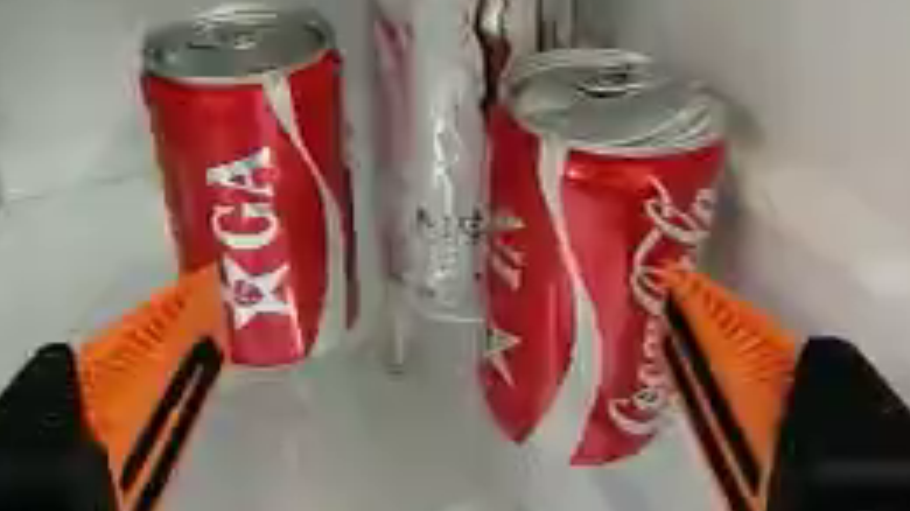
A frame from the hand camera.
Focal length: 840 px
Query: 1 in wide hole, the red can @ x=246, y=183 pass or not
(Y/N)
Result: N
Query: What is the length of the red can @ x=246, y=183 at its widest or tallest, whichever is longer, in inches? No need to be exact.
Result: 4
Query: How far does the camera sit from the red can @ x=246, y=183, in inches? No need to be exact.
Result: 9
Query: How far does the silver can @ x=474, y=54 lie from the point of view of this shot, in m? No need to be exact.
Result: 0.23
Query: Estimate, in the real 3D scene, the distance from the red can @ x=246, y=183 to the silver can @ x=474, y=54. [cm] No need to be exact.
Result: 7
